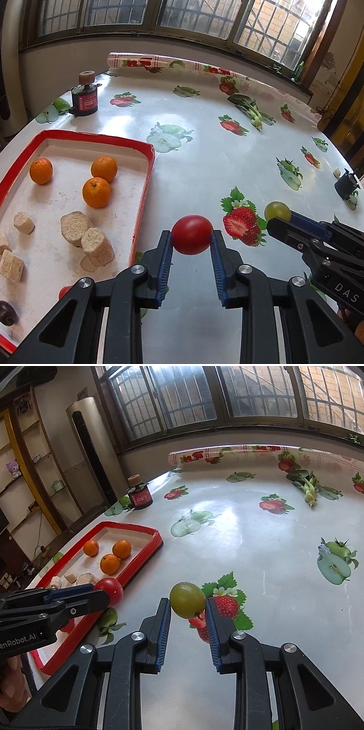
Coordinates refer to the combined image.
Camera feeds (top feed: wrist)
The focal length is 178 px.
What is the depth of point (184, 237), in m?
0.12
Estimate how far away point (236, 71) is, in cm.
107.3
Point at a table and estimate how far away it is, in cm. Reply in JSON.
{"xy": [228, 162], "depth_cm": 30.7}
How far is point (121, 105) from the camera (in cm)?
35.3
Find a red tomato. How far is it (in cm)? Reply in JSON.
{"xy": [192, 235], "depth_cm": 12.0}
